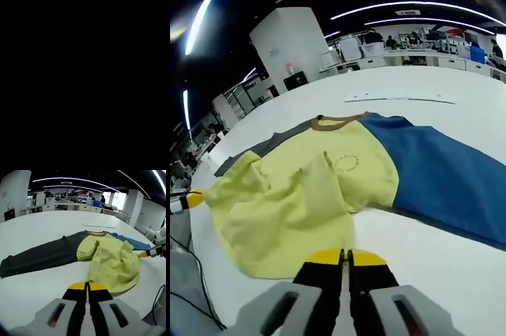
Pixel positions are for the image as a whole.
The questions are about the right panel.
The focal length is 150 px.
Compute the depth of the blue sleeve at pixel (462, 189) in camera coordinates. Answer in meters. 0.114 meters
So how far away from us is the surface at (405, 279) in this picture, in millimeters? 83 millimeters
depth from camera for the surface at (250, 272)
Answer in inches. 4.6 inches
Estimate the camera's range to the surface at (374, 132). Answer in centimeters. 22.1 centimeters
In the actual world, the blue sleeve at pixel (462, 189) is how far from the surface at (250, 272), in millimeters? 256 millimeters
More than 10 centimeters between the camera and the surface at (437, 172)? yep
